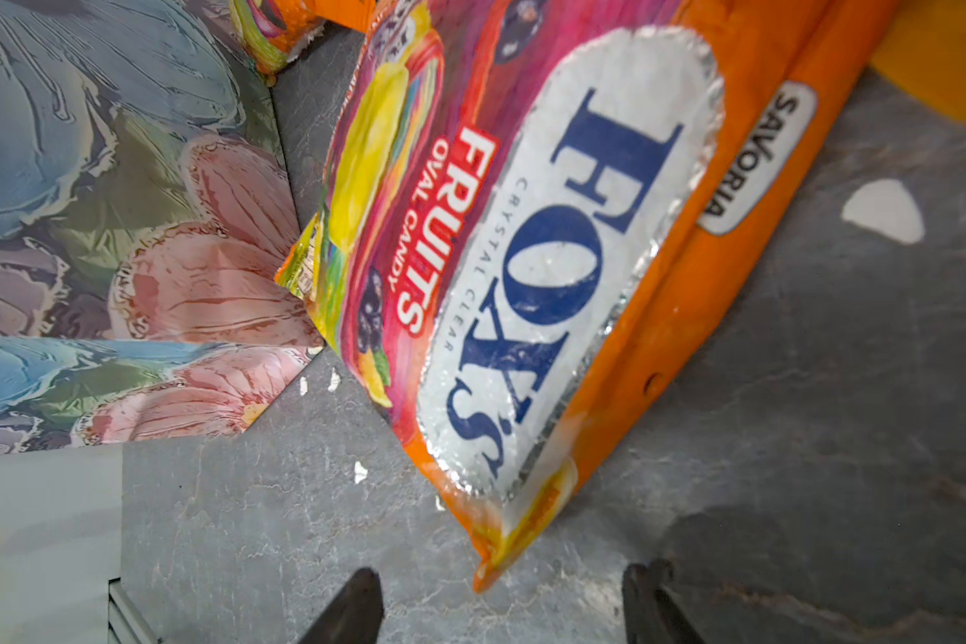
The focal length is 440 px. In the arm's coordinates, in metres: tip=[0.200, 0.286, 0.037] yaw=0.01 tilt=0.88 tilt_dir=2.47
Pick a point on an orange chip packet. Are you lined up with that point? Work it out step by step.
Orange chip packet: at (586, 122)
Going straight down, the gripper lands at: (570, 555)
Offset right in the picture ~ 0.026 m
Offset up in the picture ~ 0.088 m
Picture right, in the arm's axes = (cos(yaw), sin(yaw)) = (cos(0.01), sin(0.01)) = (1.000, 0.010)
Picture up, in the arm's axes = (-sin(yaw), cos(yaw)) = (-0.010, 1.000)
Move = offset right * picture right + offset up * picture up = 0.026 * (1.000, 0.010) + 0.088 * (-0.010, 1.000) = (0.025, 0.088) m
Target = tip + move = (0.200, 0.286) + (0.025, 0.088) = (0.225, 0.374) m
Length of the move = sqrt(0.025**2 + 0.088**2) = 0.091 m
Lined up (within 0.02 m)? 0.091 >= 0.02, so no
